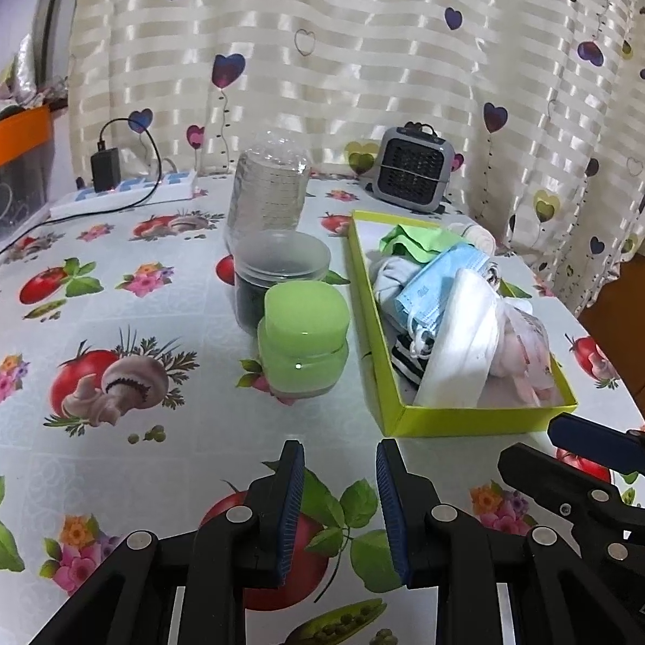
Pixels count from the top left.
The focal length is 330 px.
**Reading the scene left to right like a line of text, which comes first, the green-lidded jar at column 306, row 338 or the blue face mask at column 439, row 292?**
the green-lidded jar

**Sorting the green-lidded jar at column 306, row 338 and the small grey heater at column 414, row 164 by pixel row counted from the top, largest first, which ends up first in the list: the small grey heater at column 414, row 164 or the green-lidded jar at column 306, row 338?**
the green-lidded jar

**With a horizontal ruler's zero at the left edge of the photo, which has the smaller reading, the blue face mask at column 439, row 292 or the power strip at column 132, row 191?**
the power strip

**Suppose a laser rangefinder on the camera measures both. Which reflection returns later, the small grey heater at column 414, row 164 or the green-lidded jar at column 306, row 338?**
the small grey heater

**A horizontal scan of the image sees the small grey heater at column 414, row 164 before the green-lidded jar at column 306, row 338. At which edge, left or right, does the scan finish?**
left

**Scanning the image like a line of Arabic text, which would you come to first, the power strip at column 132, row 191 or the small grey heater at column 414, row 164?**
the small grey heater

